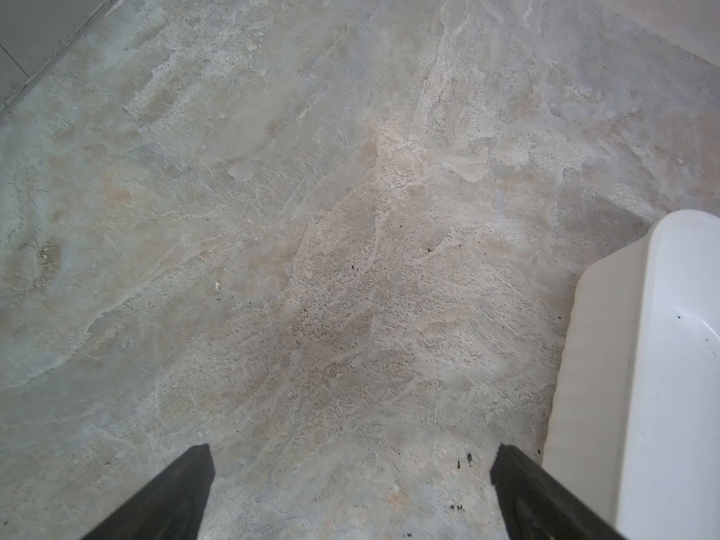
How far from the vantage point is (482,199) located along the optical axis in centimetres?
23.4

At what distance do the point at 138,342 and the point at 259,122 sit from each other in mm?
156

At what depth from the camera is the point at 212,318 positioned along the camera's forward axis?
0.18 m

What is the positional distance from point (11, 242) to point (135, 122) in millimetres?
97

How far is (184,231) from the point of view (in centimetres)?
19.1

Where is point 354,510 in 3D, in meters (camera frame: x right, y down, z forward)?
(-0.003, 0.122, 0.162)

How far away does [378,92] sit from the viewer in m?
0.25

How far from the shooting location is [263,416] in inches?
6.63

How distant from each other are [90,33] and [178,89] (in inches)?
2.93

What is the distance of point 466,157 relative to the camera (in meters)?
0.24

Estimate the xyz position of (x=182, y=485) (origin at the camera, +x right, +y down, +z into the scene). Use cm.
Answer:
(-4.3, 5.0, 7.4)

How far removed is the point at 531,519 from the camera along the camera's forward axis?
0.08 m

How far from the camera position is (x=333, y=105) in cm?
23.7

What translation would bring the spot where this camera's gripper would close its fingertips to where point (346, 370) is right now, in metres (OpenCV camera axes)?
(-0.008, 0.005, 0.089)

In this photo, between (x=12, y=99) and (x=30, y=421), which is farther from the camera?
(x=12, y=99)

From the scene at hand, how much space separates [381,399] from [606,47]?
40.4 centimetres

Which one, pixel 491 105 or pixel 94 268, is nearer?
pixel 94 268

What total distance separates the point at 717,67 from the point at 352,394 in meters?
0.52

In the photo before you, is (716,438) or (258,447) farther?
(716,438)

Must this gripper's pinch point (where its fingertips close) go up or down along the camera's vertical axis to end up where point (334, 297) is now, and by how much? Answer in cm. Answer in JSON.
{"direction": "up", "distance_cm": 3.5}

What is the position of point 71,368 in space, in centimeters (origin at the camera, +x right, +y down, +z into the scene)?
(-15.3, 4.9, 16.0)

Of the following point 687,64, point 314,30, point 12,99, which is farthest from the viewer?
point 687,64

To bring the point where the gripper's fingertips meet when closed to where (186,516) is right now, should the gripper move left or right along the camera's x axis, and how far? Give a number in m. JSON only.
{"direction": "left", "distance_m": 0.044}

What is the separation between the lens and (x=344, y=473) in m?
0.17

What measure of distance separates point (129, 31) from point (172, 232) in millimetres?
157

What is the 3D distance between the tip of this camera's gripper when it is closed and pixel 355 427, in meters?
0.09

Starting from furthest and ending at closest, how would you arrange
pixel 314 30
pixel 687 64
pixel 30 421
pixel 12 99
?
1. pixel 687 64
2. pixel 314 30
3. pixel 12 99
4. pixel 30 421
